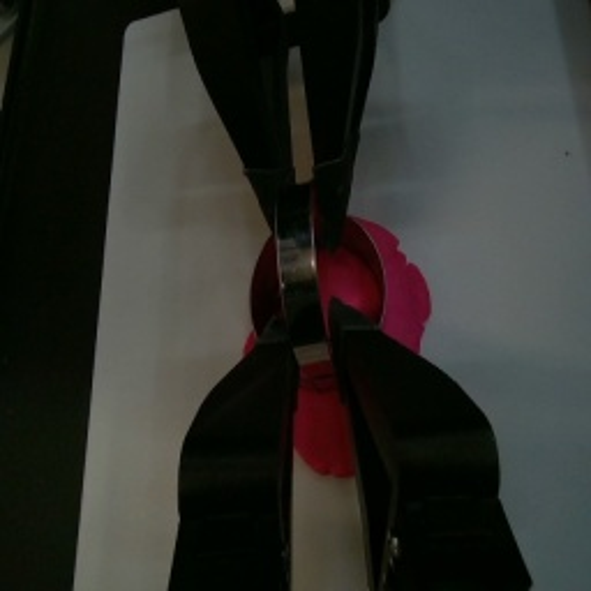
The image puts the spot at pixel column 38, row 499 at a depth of 17 cm.
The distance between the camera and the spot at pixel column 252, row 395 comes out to 9 cm.
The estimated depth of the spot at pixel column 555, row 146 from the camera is 15 cm.
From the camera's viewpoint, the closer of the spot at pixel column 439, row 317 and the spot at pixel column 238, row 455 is the spot at pixel column 238, row 455.
